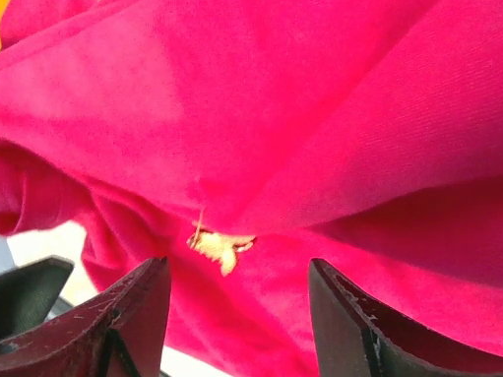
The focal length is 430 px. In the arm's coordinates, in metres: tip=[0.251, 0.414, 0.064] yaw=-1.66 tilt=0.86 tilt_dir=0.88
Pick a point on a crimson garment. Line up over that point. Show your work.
Crimson garment: pixel (221, 100)
Going straight down, the gripper lands at: (303, 228)
Gap right in the picture ≈ -0.031 m
Gap up in the picture ≈ 0.049 m
Picture right, in the arm's axes = (cos(yaw), sin(yaw)) = (cos(-1.66), sin(-1.66)) = (-0.089, -0.996)
Picture up, in the arm's axes = (-sin(yaw), cos(yaw)) = (0.996, -0.089)
Move = gap right × picture right + gap up × picture up = -0.031 × (-0.089, -0.996) + 0.049 × (0.996, -0.089) = (0.052, 0.027) m
New position = tip + move = (0.251, 0.414) + (0.052, 0.027) = (0.303, 0.441) m
Distance to move = √(0.052² + 0.027²) = 0.059 m
Lined up to begin with (within 0.02 m)? 0.059 ≥ 0.02, so no
